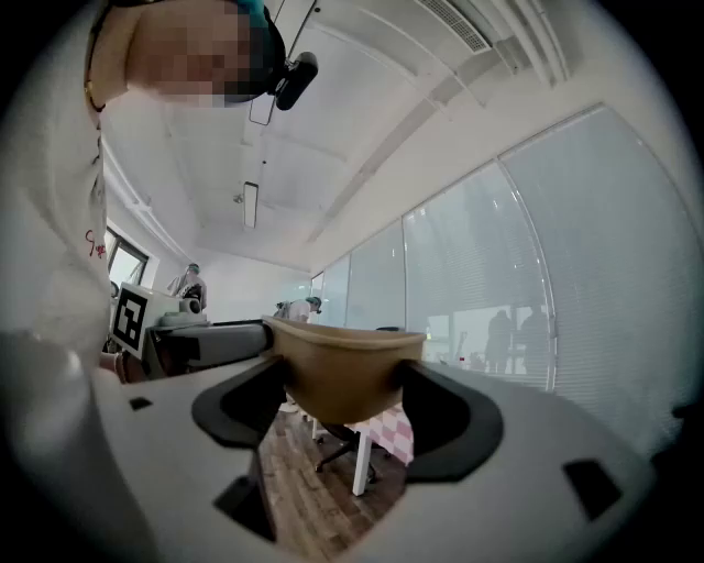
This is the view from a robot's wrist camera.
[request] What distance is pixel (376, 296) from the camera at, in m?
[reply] 1.936 meters
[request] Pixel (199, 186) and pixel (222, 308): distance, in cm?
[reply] 259.0 centimeters
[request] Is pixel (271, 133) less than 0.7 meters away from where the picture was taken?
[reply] no
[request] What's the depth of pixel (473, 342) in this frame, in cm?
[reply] 92.2 centimeters
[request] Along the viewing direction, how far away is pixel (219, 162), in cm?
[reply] 192.6 centimeters
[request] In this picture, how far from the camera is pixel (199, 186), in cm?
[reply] 226.6 centimeters
